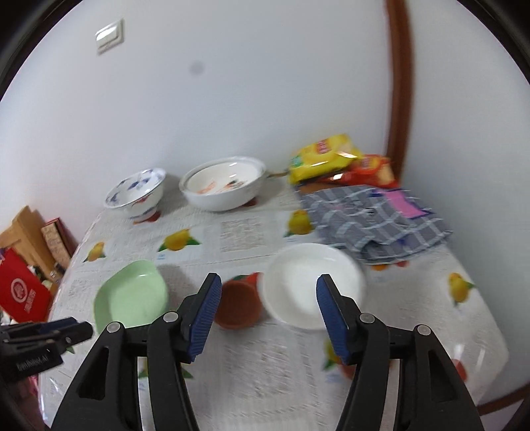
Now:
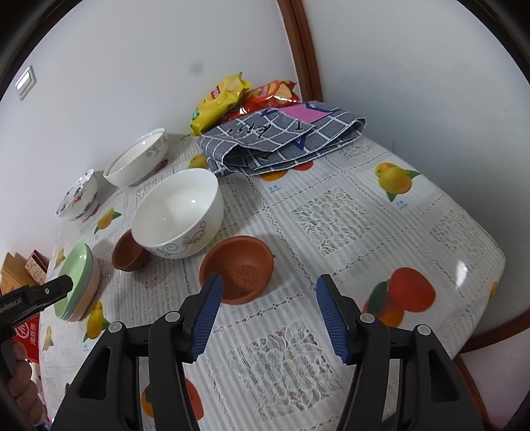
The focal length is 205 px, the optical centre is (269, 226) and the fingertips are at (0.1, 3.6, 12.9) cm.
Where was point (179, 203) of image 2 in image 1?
[296, 273]
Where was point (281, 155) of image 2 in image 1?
[388, 249]
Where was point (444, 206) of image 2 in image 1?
[485, 318]
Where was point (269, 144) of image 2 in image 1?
[379, 234]
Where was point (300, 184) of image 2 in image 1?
[399, 281]
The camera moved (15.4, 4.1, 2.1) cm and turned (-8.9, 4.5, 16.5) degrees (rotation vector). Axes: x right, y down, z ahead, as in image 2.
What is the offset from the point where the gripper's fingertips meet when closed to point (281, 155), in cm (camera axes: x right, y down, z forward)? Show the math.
Same point in image 1: (388, 249)
Lens distortion: too large to triangulate
Depth ~ 29.1 cm
Right of the camera ~ 1.9 cm
Down from the camera ~ -10.4 cm
From the fingertips = (right, down, depth) - fingertips = (1.9, -10.4, 29.1) - (0.1, 3.6, 12.9) = (1.8, -14.0, 16.2) cm
Between the fingers? no
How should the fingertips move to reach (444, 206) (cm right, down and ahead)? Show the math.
Same point in image 1: (485, 318)
Lens distortion: too large to triangulate
Depth ~ 19.2 cm
Right of the camera ~ 22.7 cm
Down from the camera ~ -2.6 cm
From the fingertips = (right, down, depth) - fingertips = (22.7, -2.6, 19.2) - (0.1, 3.6, 12.9) = (22.6, -6.2, 6.3) cm
Between the fingers? no
